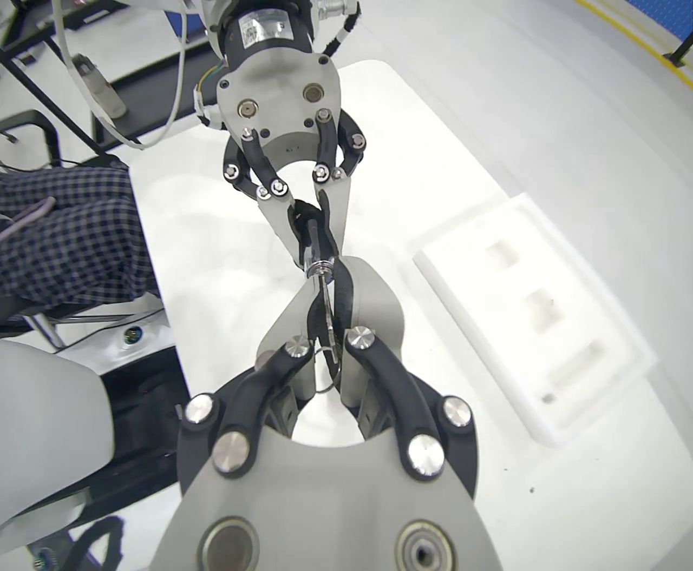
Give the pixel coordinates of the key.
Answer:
(327,309)

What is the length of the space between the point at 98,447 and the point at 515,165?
5.551ft

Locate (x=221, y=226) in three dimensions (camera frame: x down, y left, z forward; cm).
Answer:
(-8.5, 20.4, 44.9)

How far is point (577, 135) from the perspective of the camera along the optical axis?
1269 mm

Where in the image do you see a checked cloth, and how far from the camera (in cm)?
[70, 232], 48.3 cm

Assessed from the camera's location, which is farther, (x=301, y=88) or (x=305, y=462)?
(x=301, y=88)

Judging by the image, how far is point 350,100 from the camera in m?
0.533

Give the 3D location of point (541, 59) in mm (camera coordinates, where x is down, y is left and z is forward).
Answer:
(-1373, -1300, 1467)

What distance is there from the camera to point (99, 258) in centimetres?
52.3

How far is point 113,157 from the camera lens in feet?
2.263

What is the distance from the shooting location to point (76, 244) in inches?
19.28

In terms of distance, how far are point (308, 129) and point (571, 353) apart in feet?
1.413

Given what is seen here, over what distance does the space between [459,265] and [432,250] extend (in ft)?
0.153

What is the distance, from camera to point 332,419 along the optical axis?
1.140 feet

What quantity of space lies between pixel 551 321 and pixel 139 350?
0.852 m

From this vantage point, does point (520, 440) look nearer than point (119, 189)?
Yes

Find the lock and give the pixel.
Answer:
[316, 266]

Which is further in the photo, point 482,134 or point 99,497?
point 482,134

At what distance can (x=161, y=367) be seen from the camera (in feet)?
2.244

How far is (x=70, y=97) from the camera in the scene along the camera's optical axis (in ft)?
5.001
